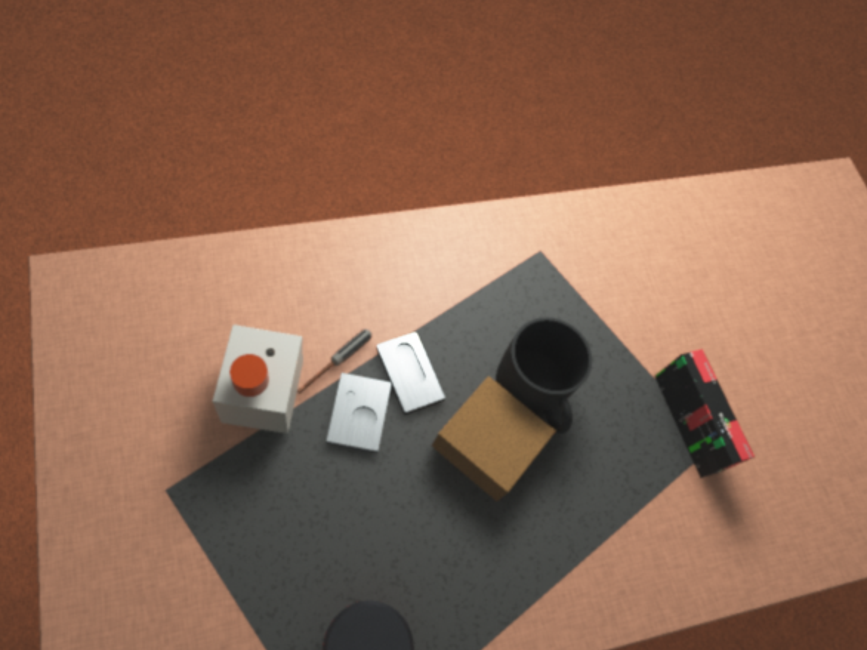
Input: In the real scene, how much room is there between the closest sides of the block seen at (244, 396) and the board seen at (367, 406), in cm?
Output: 4
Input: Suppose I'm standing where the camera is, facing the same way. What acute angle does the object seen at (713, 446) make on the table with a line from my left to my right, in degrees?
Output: 72
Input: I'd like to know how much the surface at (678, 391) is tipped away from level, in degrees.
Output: 90
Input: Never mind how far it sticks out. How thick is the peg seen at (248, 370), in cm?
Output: 4
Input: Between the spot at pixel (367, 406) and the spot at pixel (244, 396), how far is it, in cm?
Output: 14
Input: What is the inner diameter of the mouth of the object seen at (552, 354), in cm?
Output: 8
